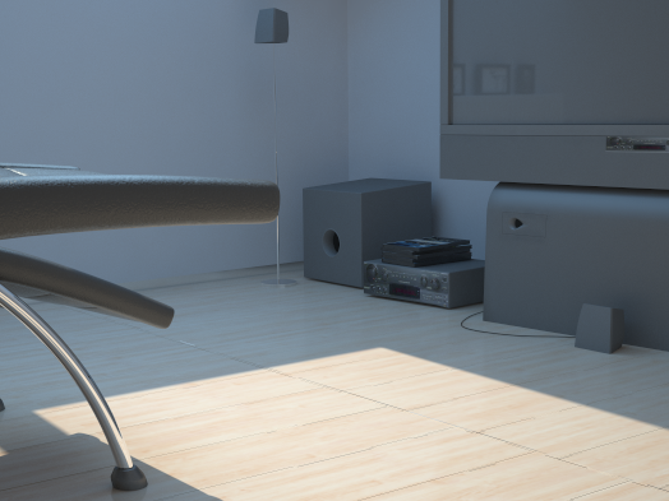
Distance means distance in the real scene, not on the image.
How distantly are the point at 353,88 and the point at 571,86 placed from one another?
177 cm

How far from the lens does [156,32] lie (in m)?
4.76

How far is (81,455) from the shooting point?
2.53 metres

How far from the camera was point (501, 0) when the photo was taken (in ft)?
13.0

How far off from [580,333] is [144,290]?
199cm

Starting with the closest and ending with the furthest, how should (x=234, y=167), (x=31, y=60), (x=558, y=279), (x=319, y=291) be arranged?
1. (x=558, y=279)
2. (x=31, y=60)
3. (x=319, y=291)
4. (x=234, y=167)

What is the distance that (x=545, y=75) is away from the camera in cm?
387

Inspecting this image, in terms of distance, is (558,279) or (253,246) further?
(253,246)

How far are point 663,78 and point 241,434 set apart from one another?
5.84 feet

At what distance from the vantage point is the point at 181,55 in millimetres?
4849

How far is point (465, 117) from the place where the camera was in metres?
4.13

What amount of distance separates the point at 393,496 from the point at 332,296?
7.76ft

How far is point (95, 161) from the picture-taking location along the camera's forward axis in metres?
4.63

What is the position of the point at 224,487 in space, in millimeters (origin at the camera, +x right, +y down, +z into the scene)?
(-228, 492, 2325)

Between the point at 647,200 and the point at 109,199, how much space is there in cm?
270

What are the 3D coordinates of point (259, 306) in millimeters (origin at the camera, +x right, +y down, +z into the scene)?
(-292, 219, 4407)

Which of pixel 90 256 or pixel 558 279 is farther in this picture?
pixel 90 256

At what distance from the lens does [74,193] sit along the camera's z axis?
1.19m

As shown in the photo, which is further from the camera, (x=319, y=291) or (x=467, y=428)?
(x=319, y=291)

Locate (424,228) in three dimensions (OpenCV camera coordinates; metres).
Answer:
(0.39, -0.09, 4.96)

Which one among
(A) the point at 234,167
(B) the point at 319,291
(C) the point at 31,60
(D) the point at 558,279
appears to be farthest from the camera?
(A) the point at 234,167

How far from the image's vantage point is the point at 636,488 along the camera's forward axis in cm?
233

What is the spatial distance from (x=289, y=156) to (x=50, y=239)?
1.25 metres
